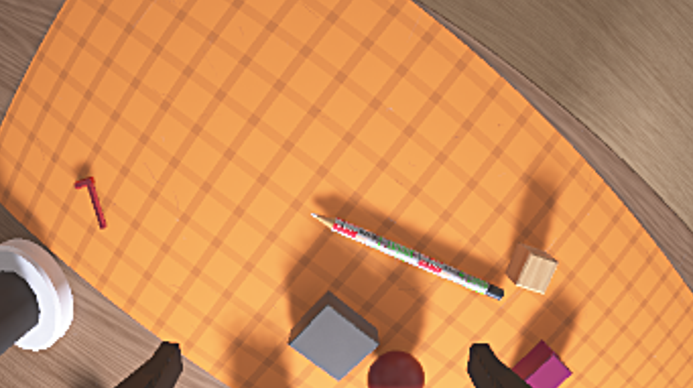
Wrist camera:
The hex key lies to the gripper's left.
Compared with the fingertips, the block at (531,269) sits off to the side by 0.131 m to the right.
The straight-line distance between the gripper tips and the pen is 0.156 m.
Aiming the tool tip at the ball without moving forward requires 0.045 m to the right and 0.087 m down.
